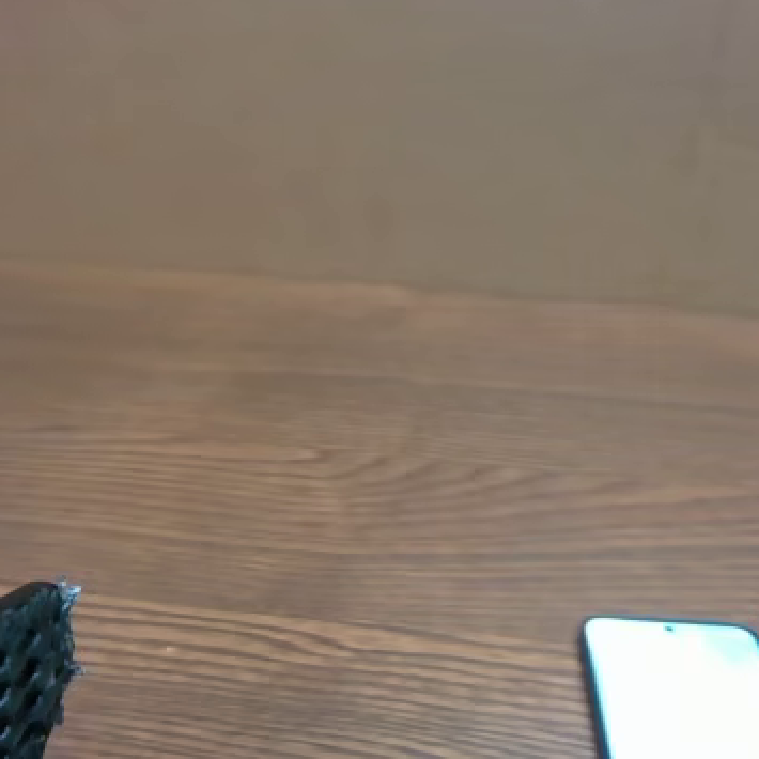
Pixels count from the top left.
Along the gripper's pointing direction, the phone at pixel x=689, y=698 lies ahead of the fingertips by 4.6 inches.
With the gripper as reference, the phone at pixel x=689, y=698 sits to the right.
